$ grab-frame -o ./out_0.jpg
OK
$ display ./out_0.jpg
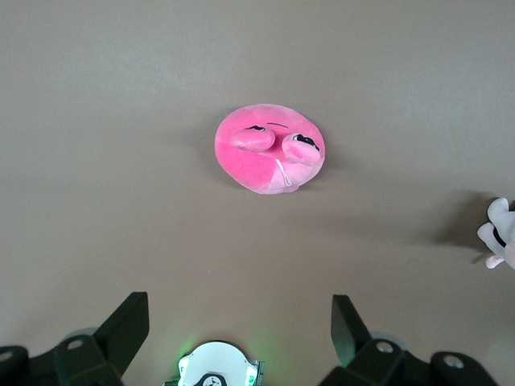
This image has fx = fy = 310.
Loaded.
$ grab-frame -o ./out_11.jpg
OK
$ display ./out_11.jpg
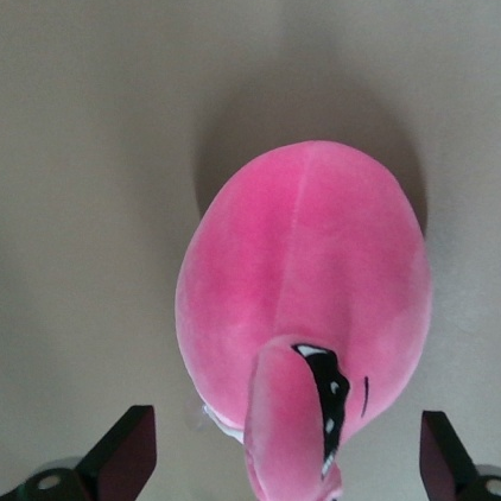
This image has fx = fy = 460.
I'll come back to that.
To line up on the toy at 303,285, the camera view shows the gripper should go up.
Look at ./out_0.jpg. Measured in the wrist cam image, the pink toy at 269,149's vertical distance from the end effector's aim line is 10 centimetres up.
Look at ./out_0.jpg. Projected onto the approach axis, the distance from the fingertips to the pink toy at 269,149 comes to 30 centimetres.
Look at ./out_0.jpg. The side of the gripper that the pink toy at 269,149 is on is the right.
